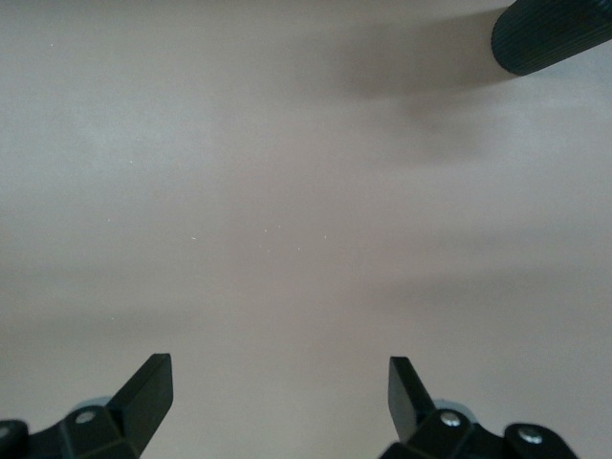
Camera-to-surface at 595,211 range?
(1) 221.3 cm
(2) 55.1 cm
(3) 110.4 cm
2
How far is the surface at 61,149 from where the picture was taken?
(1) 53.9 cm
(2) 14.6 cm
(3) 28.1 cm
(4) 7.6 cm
1
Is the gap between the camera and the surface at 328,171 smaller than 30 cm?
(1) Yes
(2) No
2
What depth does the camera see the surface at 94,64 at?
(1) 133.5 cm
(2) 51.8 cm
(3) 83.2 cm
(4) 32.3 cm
2
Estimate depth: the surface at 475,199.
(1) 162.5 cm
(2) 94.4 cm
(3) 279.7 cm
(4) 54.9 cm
4
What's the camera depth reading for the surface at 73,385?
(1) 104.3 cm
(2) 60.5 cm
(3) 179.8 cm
2
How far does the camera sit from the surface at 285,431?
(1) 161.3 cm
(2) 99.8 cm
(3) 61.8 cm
3
